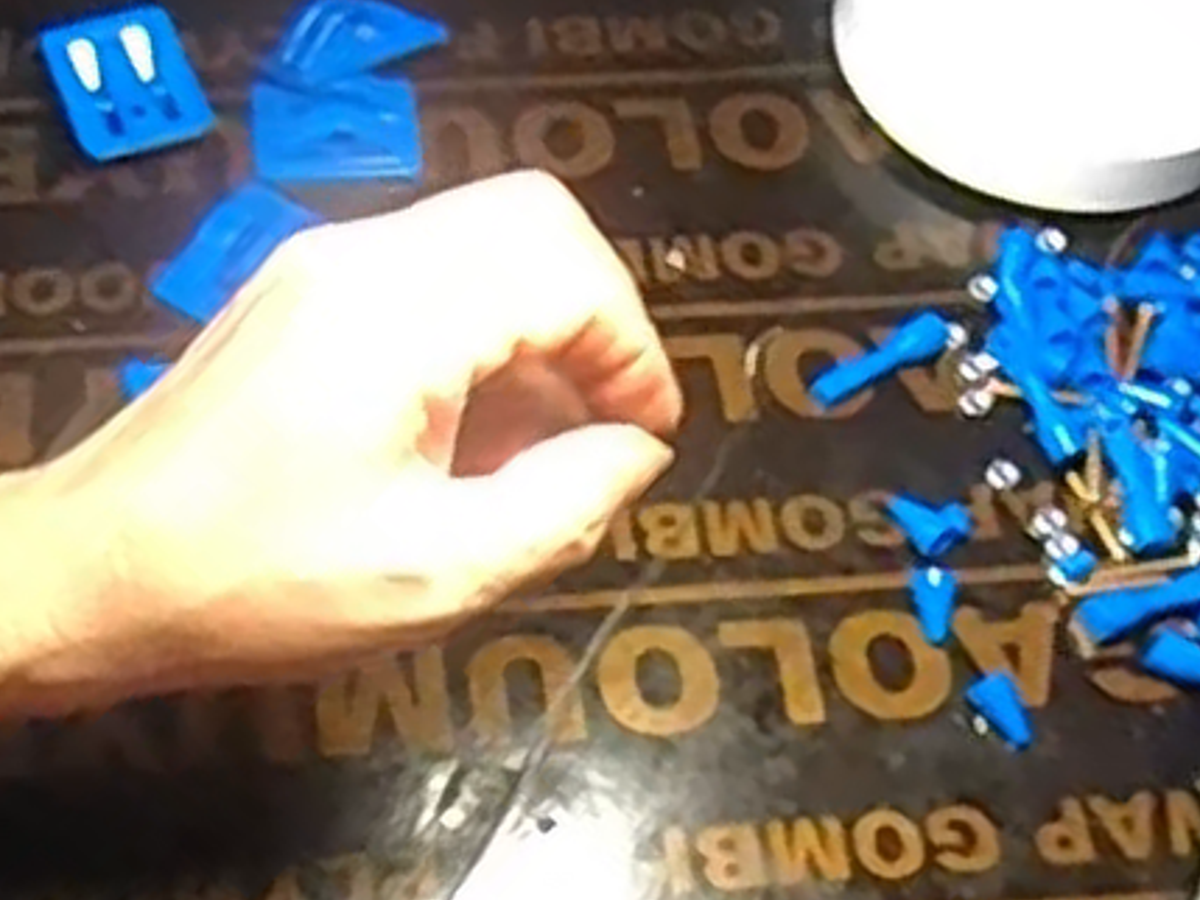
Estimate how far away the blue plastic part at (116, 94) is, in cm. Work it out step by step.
Opposite edges: (101, 14), (151, 156)
Actual size ≈ 4.0 cm
Apparent size = sqrt((151 - 101)^2 + (156 - 14)^2) = 151 px
Focal length ≈ 1800 px
Distance from the camera = focal length * actual size / apparent size = 1800 * 4.0 / 151 = 47.7 cm
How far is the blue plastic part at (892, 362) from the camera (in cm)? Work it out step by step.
Opposite edges: (812, 402), (951, 323)
Actual size ≈ 4.0 cm
Apparent size = sqrt((951 - 812)^2 + (402 - 323)^2) = 160 px
Distance from the camera = focal length * actual size / apparent size = 1800 * 4.0 / 160 = 45.0 cm
